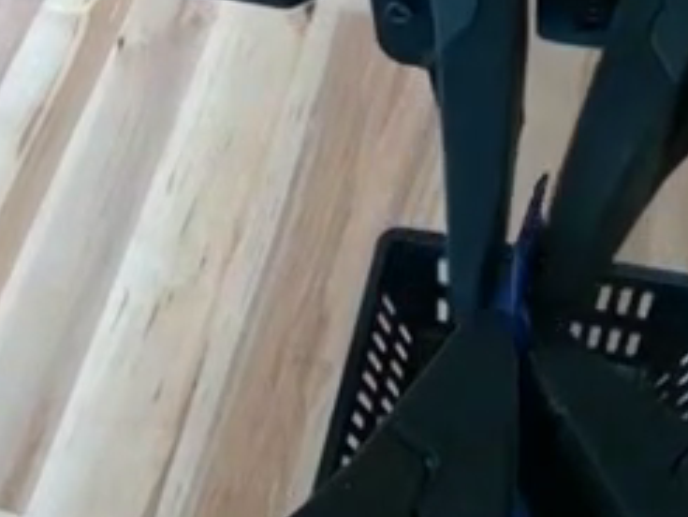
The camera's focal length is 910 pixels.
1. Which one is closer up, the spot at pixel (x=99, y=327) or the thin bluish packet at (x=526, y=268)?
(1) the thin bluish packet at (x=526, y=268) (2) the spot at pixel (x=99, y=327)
1
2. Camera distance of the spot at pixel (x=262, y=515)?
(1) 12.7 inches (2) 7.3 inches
1
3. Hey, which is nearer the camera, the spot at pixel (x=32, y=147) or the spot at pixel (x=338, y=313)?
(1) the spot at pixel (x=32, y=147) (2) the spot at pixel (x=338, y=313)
2
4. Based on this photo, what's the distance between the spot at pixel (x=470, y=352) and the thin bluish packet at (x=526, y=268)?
1.0 inches
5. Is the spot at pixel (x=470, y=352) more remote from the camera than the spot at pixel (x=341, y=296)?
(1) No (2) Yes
1
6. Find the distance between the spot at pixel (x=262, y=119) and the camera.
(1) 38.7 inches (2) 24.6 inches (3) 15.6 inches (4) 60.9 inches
3
